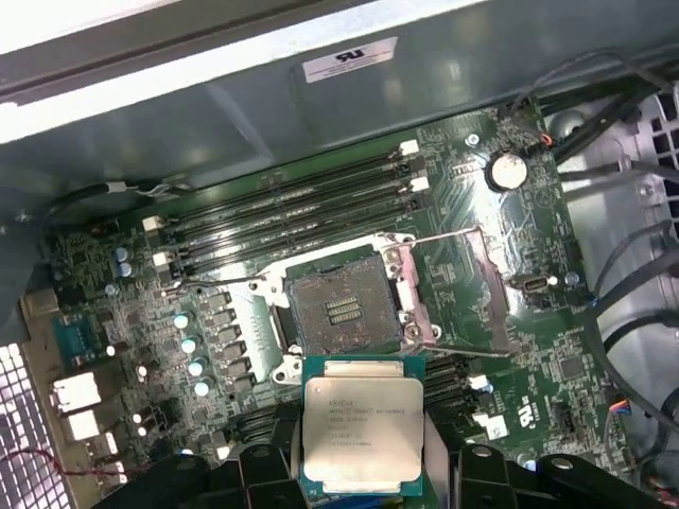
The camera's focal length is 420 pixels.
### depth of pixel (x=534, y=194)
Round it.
Approx. 10 inches

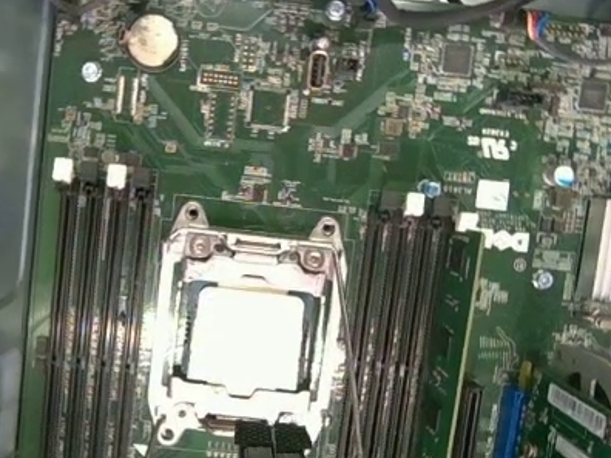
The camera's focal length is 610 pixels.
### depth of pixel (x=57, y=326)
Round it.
Approx. 10 inches

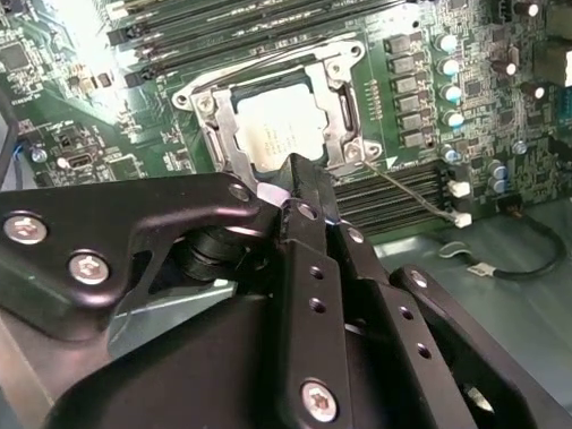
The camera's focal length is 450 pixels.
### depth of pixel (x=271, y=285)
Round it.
Approx. 4 inches

